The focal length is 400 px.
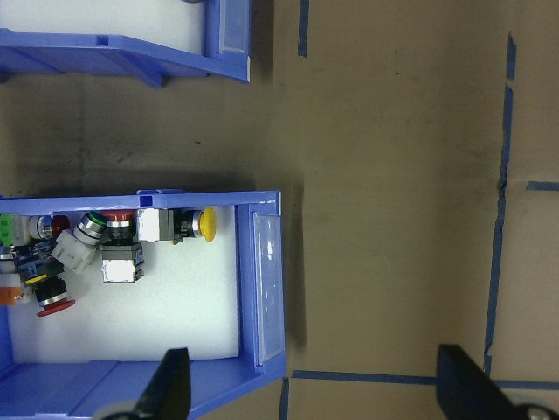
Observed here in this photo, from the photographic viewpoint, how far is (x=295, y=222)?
44.7cm

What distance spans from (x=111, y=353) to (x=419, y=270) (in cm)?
35.1

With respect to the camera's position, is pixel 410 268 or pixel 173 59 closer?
pixel 173 59

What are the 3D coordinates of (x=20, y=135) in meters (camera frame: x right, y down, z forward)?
(-0.284, -0.080, 0.436)

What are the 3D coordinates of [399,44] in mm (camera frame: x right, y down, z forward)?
(123, -174, 426)

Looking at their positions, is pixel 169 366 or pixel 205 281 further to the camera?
pixel 205 281

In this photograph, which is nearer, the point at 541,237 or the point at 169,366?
the point at 169,366

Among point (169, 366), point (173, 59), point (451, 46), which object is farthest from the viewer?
point (451, 46)

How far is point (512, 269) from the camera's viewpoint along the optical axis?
45.3 cm

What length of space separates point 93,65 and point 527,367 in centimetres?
56.9

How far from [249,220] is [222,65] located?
143mm

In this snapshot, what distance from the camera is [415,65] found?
1.403ft

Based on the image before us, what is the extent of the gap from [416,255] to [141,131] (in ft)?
1.084

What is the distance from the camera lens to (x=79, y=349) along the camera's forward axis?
1.433 feet

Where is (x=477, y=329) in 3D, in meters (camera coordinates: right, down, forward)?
(0.224, 0.138, 0.466)

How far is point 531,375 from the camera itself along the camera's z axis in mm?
468

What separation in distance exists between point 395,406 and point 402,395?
0.016 meters

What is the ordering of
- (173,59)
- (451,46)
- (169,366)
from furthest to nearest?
(451,46) → (173,59) → (169,366)

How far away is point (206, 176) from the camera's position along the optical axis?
1.446ft

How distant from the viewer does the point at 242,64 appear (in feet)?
1.219

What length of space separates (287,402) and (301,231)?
20.3 centimetres

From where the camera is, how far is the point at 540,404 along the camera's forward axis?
45.9cm

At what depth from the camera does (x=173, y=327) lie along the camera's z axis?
435 millimetres
